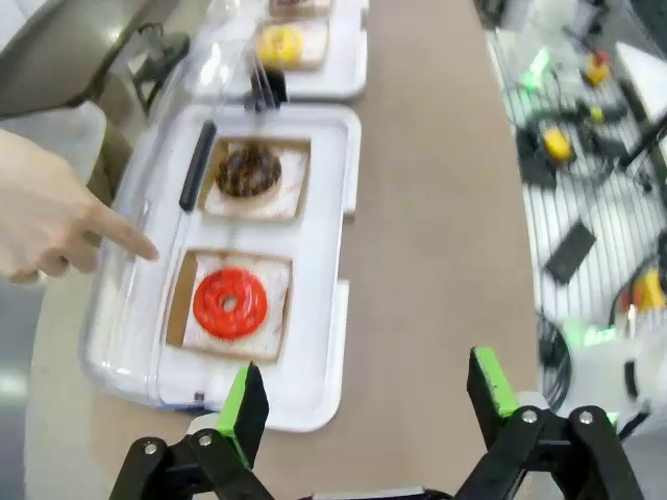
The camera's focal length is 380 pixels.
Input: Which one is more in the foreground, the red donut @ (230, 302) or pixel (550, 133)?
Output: the red donut @ (230, 302)
